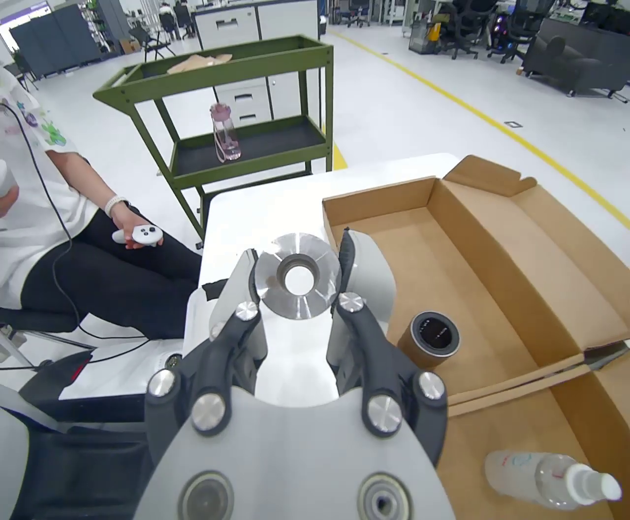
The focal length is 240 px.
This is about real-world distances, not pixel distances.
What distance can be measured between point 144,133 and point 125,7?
17.965 feet

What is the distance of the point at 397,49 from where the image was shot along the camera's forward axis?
11.501ft

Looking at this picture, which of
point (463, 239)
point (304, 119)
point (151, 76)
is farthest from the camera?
point (304, 119)

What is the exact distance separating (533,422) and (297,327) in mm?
300

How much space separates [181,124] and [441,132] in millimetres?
2327

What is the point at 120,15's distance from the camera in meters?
3.486

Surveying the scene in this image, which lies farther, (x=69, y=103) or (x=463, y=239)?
(x=69, y=103)

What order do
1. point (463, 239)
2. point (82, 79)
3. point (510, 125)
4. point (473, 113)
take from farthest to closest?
point (82, 79) > point (473, 113) > point (510, 125) > point (463, 239)

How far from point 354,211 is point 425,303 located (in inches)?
7.73

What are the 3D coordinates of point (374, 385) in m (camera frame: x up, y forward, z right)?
(-0.037, 0.063, 0.018)

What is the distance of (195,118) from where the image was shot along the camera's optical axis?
229.5 centimetres

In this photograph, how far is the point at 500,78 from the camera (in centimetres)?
245.0

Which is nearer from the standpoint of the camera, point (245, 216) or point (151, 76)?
point (245, 216)

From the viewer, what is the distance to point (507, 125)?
1778 mm

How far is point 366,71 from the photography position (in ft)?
9.435

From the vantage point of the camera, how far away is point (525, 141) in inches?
63.80

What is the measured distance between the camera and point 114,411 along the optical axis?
1.787 feet

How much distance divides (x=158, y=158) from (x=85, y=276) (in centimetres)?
43.7

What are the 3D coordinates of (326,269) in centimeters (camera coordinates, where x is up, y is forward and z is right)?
(-0.9, 10.9, 0.9)

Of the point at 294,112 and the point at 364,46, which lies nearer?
the point at 294,112

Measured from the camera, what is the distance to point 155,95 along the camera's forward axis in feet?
2.104

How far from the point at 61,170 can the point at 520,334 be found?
3.200 ft

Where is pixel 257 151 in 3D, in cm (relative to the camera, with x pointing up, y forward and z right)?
(42.0, 101.1, -21.5)
